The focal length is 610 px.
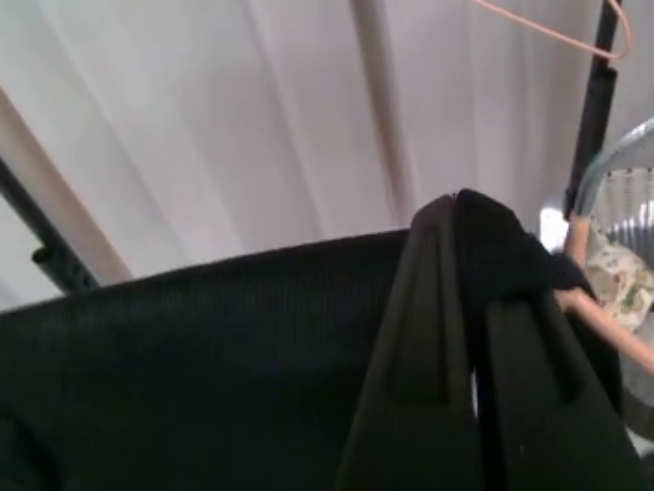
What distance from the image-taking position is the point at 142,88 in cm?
96.5

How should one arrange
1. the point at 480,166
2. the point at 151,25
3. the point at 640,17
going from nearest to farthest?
the point at 151,25
the point at 640,17
the point at 480,166

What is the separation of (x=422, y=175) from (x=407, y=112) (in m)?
0.162

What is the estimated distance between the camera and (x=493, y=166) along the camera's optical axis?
1.263 m

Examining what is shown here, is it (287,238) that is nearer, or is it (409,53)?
(409,53)

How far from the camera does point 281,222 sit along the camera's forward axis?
4.035 feet

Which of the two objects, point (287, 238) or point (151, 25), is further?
point (287, 238)

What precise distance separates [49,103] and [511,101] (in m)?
0.803

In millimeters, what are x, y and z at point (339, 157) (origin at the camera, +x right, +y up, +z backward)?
(24, 169, -1163)

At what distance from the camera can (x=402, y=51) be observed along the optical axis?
1035mm

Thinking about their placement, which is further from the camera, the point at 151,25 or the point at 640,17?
the point at 640,17

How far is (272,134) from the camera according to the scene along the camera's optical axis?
1082 mm

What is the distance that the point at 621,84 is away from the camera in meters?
1.163

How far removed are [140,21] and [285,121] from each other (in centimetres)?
28.2

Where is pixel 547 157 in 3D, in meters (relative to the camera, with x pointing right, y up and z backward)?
(0.483, 0.194, -1.280)

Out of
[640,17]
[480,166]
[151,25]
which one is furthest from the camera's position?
[480,166]

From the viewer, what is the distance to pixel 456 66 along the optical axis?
1.073 meters

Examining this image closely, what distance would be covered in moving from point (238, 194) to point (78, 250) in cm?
31.2

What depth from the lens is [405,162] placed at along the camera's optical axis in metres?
1.219

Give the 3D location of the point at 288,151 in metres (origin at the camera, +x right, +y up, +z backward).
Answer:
(-0.068, 0.171, -1.119)

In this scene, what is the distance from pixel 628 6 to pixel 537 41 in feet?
0.589

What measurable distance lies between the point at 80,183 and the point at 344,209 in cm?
48.9

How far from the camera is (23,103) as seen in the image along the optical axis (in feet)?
3.145
